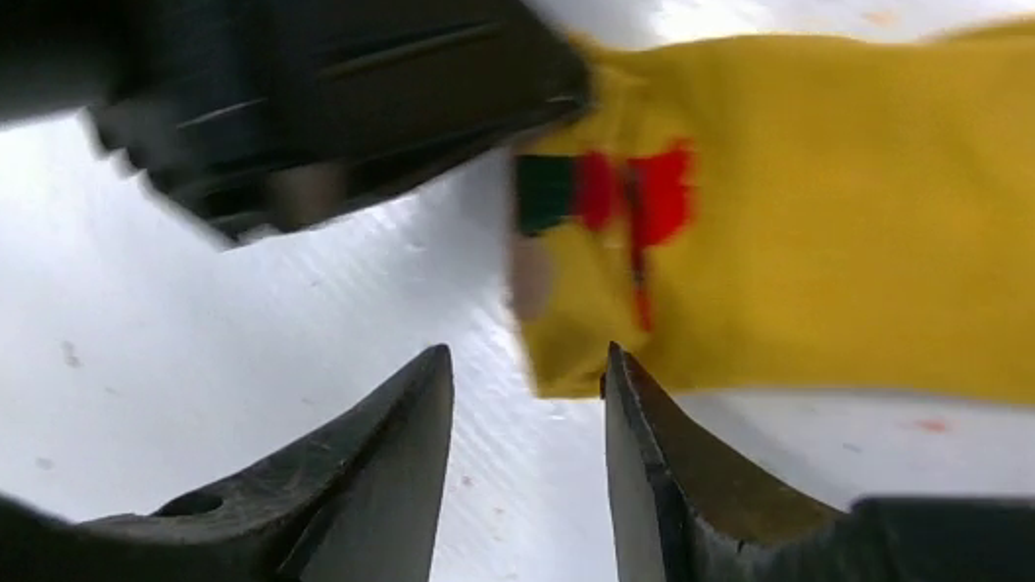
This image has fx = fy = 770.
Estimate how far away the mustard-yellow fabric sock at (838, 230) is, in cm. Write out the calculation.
Physical span: about 7.8 cm
Edge pixels: (838, 38), (838, 385)
Span in the image = 385 - 38 = 347 px
Depth = focal length * physical span / span in the image = 770 * 7.8 / 347 = 17.3 cm
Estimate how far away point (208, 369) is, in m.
0.243
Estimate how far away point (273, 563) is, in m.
0.060
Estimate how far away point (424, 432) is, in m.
0.122
